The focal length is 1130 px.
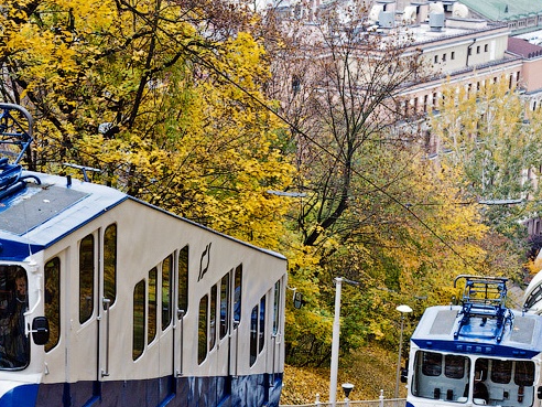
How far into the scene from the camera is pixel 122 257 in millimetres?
11712

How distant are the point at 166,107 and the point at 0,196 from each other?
18547 millimetres

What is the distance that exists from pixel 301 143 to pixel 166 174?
816 inches

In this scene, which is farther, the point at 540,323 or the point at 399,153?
the point at 399,153

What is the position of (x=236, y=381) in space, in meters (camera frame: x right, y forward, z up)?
(-0.50, 16.26, -2.57)

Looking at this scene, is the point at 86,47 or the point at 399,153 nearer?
the point at 86,47

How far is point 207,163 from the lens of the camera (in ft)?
95.4

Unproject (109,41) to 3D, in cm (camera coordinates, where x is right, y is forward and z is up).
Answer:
(-389, 2719, 391)

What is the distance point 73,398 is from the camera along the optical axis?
1075 cm

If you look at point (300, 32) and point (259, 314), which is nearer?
point (259, 314)

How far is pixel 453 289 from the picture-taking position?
47.2 metres

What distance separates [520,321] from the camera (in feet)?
78.7

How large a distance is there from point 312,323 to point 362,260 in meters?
5.17

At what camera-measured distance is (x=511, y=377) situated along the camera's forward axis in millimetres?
23060

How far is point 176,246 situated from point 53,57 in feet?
35.9

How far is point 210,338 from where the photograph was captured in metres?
14.9

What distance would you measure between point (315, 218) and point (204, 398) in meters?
32.7

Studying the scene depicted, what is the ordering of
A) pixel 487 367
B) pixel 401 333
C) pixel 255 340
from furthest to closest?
pixel 401 333 → pixel 487 367 → pixel 255 340

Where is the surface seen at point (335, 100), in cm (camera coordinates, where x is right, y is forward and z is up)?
(287, 5172, 460)

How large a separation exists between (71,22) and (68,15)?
21 cm

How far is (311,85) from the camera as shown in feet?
157

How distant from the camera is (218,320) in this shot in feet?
49.6

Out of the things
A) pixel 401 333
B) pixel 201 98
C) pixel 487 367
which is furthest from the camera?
pixel 401 333
